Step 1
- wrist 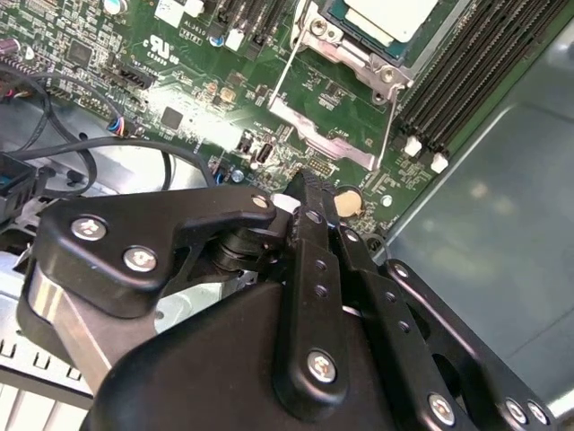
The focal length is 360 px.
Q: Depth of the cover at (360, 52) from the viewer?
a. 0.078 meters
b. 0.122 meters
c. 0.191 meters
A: c
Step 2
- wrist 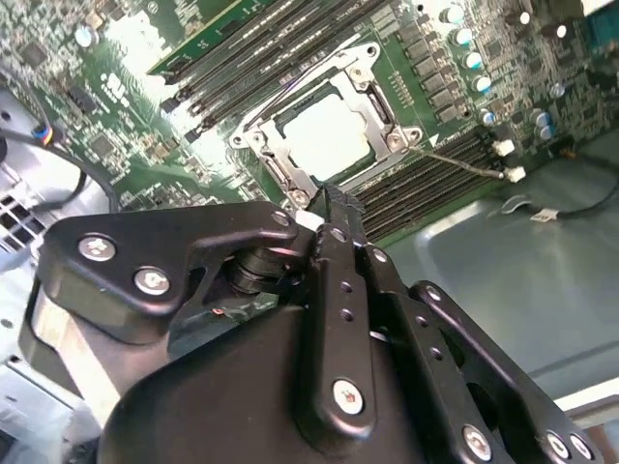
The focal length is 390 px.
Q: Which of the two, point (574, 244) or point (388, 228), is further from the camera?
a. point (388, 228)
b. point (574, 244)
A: a
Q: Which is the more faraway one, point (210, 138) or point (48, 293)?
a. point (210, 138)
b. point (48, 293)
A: a
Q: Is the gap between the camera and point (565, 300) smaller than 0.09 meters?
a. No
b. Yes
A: a
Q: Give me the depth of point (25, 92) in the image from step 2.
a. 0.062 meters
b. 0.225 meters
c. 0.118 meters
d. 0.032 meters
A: b
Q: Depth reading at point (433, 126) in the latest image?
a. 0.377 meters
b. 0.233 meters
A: b
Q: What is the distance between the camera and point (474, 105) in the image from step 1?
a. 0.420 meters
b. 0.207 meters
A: b
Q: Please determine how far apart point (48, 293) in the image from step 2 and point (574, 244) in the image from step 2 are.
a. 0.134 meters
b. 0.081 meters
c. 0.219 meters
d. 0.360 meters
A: c
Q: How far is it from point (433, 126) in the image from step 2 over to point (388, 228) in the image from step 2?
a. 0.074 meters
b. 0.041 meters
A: a
